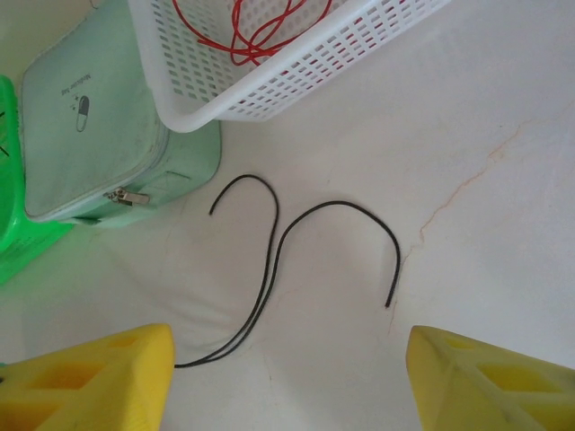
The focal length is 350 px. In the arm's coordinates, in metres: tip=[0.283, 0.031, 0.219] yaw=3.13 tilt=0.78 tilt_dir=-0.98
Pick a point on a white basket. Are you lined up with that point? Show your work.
White basket: pixel (196, 84)
Where the gripper would land if lowered straight down: (421, 294)
Error right in the image ≈ -0.174 m
Error up in the image ≈ 0.186 m
Image right, in the arm's axes = (cos(yaw), sin(yaw)) = (cos(3.13), sin(3.13)) = (-1.000, 0.012)
Image up, in the arm's axes = (-sin(yaw), cos(yaw)) = (-0.012, -1.000)
Move = error right × image right + error up × image up = -0.174 × (-1.000, 0.012) + 0.186 × (-0.012, -1.000) = (0.172, -0.188) m
Goal = tip + move = (0.283, 0.031) + (0.172, -0.188) = (0.455, -0.157) m
Length of the move = √(0.172² + (-0.188)²) = 0.255 m
Lined up (within 0.02 m)? 0.255 ≥ 0.02, so no
